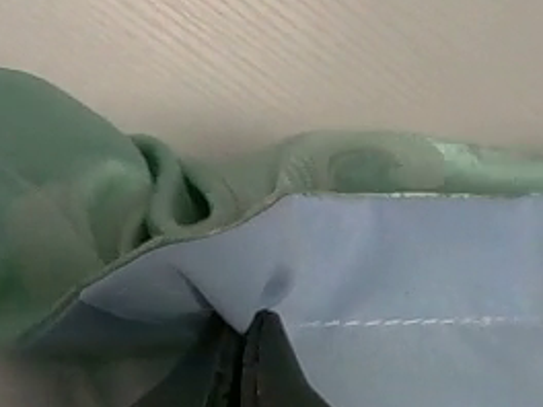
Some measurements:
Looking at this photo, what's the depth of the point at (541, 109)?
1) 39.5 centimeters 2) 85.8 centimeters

1)

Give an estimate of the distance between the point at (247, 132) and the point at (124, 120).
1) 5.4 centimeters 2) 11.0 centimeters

1)

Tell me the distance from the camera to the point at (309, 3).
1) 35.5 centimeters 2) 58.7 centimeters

1)

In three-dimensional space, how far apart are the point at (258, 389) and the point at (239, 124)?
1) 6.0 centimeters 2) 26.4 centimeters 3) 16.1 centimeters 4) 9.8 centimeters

2)

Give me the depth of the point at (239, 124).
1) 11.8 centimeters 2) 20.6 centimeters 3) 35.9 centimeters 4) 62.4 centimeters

3)

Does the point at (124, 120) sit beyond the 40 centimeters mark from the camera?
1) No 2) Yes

1)

